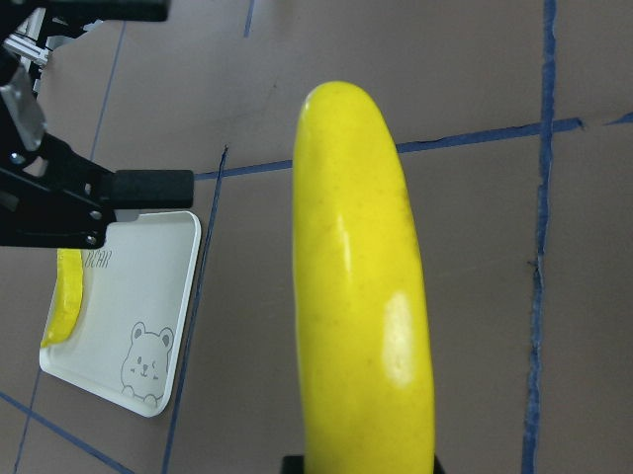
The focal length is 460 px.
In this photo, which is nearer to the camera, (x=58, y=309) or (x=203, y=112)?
(x=203, y=112)

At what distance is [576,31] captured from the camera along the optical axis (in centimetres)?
36.5

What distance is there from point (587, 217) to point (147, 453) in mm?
553

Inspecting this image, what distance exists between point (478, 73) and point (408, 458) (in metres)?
0.38

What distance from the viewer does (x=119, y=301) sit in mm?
692

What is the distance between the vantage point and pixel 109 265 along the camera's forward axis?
29.02 inches

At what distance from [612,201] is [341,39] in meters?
0.34

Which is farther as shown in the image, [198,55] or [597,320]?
[198,55]

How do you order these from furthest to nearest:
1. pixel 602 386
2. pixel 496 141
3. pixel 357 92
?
pixel 496 141, pixel 602 386, pixel 357 92

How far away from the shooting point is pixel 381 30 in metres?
0.49

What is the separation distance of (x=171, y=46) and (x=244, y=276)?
0.47 m

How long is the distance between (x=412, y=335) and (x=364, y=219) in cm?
3.2

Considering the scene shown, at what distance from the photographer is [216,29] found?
705 millimetres

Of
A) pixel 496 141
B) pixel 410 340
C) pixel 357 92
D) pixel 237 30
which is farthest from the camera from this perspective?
pixel 237 30

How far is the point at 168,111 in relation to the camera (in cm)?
73.7

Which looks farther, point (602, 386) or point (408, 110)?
point (408, 110)

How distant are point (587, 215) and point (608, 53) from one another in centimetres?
12.8

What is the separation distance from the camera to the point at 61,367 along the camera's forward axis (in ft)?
2.47

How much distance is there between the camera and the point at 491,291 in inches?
14.15

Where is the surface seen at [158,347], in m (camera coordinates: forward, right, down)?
(0.605, -0.210, 0.148)

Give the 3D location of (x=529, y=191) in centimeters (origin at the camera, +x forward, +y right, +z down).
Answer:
(35.9, 16.6, -3.5)

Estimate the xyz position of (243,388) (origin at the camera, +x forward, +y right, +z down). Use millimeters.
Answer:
(498, -81, 167)

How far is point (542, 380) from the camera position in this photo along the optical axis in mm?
324
